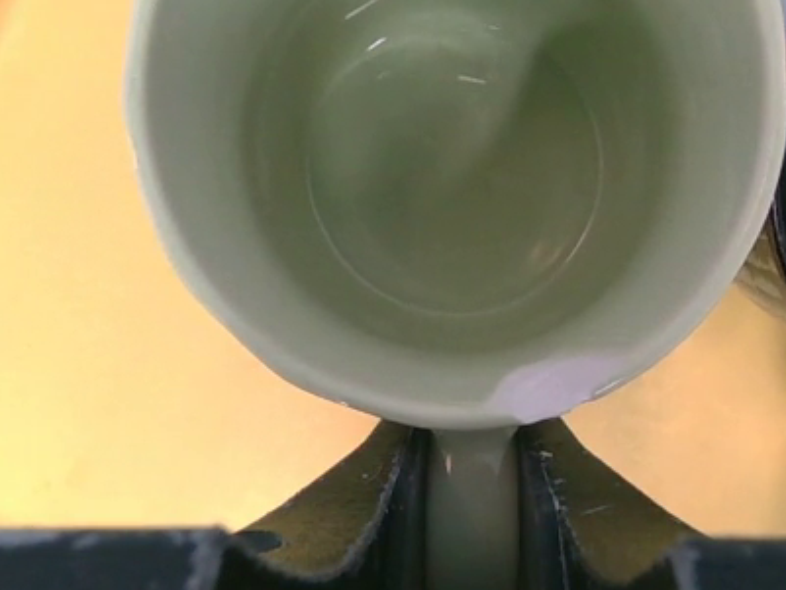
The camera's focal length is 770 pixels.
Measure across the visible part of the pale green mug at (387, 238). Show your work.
Actual size ≈ 8.0 cm
Endpoints: (161, 238), (753, 238)
Size in the image = 753 − 161 = 592 px
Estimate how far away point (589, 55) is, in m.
0.144
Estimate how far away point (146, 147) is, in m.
0.101
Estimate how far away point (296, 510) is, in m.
0.087
